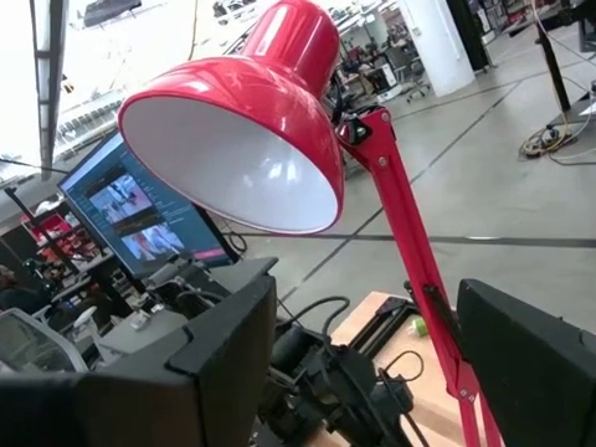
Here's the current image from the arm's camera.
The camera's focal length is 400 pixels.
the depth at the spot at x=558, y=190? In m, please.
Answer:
Approximately 2.77 m.
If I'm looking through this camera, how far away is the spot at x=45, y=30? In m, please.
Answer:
Approximately 3.12 m.
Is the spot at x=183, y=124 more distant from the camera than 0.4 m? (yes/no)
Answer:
No.
